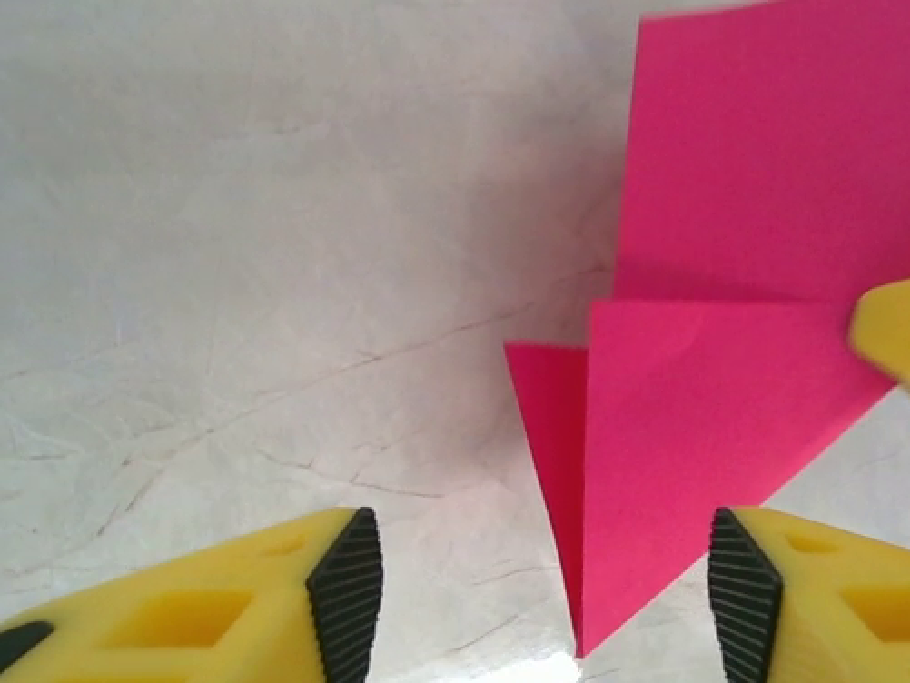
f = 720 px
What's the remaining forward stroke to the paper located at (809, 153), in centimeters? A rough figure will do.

About 12 centimeters.

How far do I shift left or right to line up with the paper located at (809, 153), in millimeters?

Right 73 millimeters.

